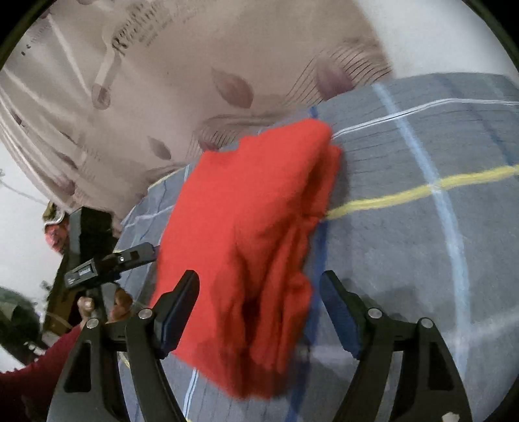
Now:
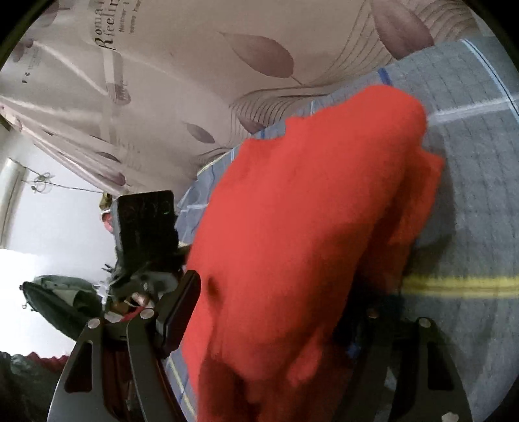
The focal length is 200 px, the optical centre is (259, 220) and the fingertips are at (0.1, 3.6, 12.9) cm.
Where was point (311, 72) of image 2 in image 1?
[264, 106]
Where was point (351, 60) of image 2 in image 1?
[293, 100]
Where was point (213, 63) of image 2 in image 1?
[194, 90]
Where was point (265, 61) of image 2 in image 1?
[233, 95]
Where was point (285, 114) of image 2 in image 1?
[238, 137]
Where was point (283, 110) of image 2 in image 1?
[236, 134]
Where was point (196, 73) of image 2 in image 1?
[177, 94]
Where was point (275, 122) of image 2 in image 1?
[228, 143]
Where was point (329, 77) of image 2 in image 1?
[275, 111]
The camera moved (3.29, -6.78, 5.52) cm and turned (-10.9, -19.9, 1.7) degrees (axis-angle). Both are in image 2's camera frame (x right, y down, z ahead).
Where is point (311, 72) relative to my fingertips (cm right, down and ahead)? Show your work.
Match in image 1: (264, 106)
Lens distortion: too large to triangulate
Depth by eye ≈ 17.3 cm
Right of the camera ≈ 5.8 cm
Down from the camera ≈ -16.5 cm
From the fingertips = (right, down, depth) - fingertips = (5.8, -16.5, 17.3) - (0.1, 3.6, 12.9) = (5.7, -20.1, 4.4) cm
Between the fingers? no
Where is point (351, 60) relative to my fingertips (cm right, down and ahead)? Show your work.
Match in image 1: (293, 100)
Lens distortion: too large to triangulate
Depth by eye ≈ 13.9 cm
Right of the camera ≈ 9.5 cm
Down from the camera ≈ -16.4 cm
From the fingertips = (right, down, depth) - fingertips = (9.5, -16.4, 13.9) - (0.1, 3.6, 12.9) = (9.4, -20.0, 1.0) cm
Between the fingers? no
